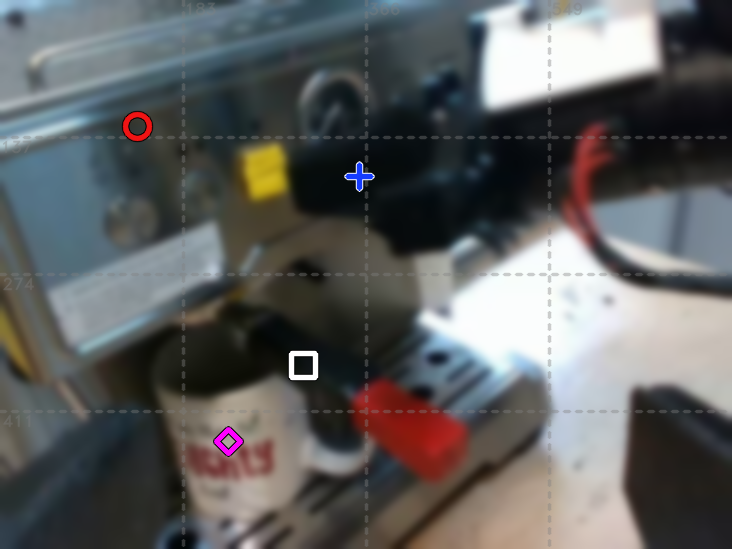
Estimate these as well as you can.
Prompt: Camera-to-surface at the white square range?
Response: It's roughly 30.4 cm from the lens.

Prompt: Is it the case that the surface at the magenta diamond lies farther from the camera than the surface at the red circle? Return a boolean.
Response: True

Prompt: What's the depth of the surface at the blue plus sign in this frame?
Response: Somewhere near 24.7 cm.

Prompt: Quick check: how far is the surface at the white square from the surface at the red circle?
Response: 11.9 cm or so.

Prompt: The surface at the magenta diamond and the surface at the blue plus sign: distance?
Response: About 19.3 cm, straight-line.

